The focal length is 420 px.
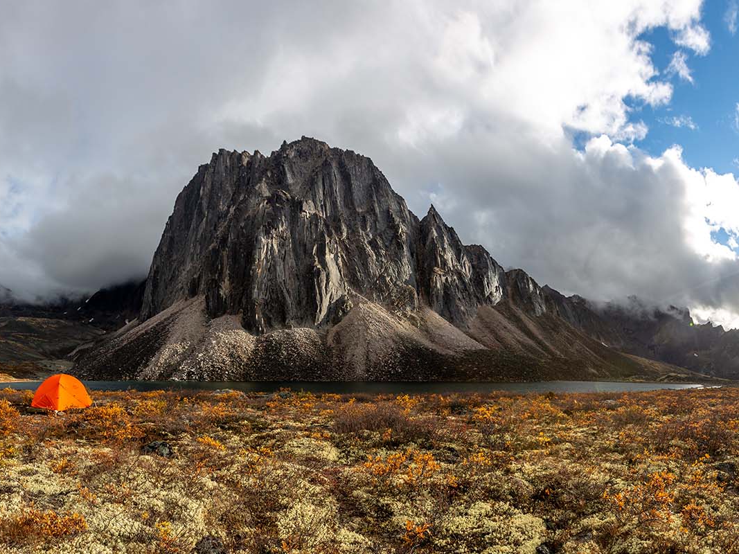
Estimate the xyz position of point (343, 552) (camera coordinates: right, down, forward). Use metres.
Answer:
(-0.67, 6.95, 10.37)

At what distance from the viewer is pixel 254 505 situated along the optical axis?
41.5 ft

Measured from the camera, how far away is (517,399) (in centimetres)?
3644

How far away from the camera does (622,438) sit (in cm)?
2118

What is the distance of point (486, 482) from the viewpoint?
48.7 feet

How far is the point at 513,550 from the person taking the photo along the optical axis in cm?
1074

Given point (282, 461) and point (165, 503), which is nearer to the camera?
point (165, 503)

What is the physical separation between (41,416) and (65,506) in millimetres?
14666

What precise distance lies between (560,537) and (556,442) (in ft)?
33.1

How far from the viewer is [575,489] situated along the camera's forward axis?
14.3 metres

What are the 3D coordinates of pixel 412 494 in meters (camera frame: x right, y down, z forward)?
(1.40, 7.34, 13.92)

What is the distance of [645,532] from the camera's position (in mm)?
11388

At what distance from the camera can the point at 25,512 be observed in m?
10.7

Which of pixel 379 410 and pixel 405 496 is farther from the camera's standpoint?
pixel 379 410

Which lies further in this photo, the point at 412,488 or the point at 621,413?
the point at 621,413

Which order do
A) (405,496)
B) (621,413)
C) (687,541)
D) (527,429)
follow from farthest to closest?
(621,413), (527,429), (405,496), (687,541)

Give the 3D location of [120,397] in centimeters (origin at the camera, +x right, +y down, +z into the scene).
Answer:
(-2103, 1035, 3438)

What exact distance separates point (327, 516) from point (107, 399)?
2739cm

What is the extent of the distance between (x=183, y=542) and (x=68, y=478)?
6562 millimetres

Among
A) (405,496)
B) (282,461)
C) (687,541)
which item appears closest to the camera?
(687,541)

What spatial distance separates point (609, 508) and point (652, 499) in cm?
161

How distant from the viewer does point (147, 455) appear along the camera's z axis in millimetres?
16644

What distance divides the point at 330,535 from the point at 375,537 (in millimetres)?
1243
